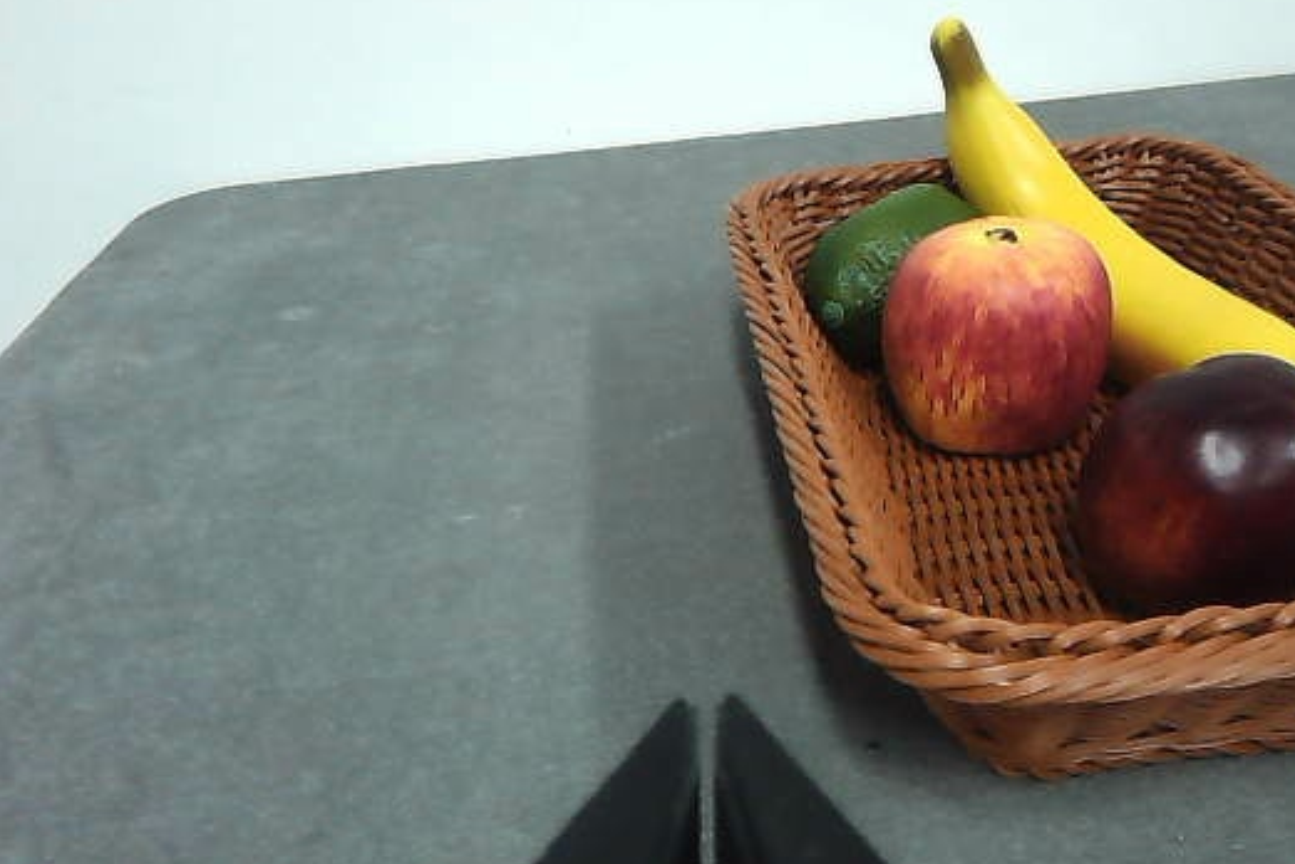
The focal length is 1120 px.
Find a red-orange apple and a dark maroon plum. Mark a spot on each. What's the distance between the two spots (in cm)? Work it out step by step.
Red-orange apple: at (1001, 304), depth ≈ 32.2 cm
Dark maroon plum: at (1216, 495), depth ≈ 25.7 cm
Difference in the image plane ≈ 6.2 cm
Depth difference = 32.2 − 25.7 = 6.5 cm
Total distance = √(difference in the image plane² + depth difference²) = √(6.2² + 6.5²) = 9.0 cm
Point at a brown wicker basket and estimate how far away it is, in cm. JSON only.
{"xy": [951, 577], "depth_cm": 31.1}
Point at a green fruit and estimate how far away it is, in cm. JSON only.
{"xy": [857, 254], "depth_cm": 38.9}
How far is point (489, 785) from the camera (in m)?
0.275
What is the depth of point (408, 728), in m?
0.294
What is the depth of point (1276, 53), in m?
0.728
